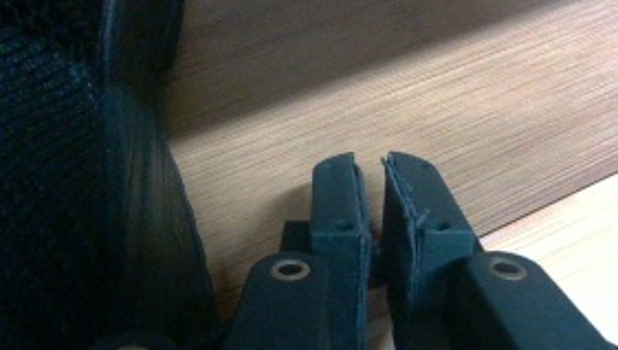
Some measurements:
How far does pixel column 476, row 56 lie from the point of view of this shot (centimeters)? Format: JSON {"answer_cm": 14.2}
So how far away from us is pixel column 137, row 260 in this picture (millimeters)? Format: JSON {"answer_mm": 81}
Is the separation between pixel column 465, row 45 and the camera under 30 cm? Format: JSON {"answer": true}
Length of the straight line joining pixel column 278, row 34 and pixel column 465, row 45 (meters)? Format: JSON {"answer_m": 0.058}
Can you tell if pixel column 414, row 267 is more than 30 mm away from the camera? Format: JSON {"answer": true}
